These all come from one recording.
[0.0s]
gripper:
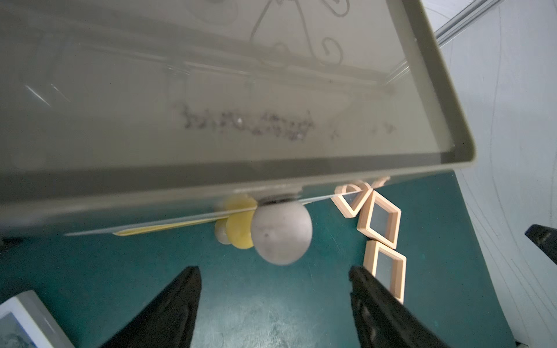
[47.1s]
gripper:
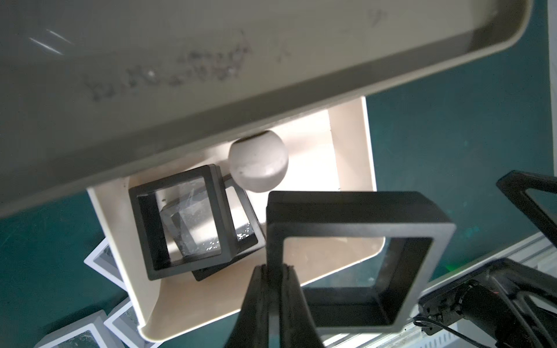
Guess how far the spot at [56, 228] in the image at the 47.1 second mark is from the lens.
Around 9.0 in.

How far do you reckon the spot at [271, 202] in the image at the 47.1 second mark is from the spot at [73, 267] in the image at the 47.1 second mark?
Estimated: 12.1 in.

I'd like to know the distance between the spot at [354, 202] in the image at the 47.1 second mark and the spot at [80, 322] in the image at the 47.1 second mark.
Best guess: 13.9 in.

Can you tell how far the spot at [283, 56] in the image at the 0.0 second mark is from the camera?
The camera is 2.9 in from the spot at [283, 56] in the image at the 0.0 second mark.

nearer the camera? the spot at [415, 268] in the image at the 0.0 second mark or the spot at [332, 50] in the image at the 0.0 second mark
It's the spot at [332, 50] in the image at the 0.0 second mark.

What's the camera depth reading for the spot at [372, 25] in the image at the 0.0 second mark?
That's 4.0 in.

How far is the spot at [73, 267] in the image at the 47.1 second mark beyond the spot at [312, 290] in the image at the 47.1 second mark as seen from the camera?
Approximately 5.4 in.

